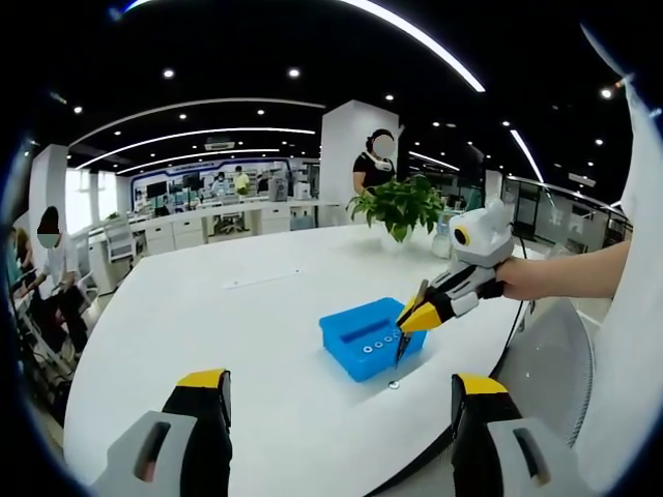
Point (177,329) lies at roughly 1.2 ft from the camera.
Depth comparison of the tweezers at (402,348) and point (190,114): the farther is point (190,114).
The camera sees point (291,104) at a depth of 9.9 ft.
The tweezers at (402,348) and point (177,329) are 1.5 ft apart.
The range from the camera to point (310,159) is 17.2 ft.
Along the camera's viewing axis, point (377,403) is 0.9 ft out.
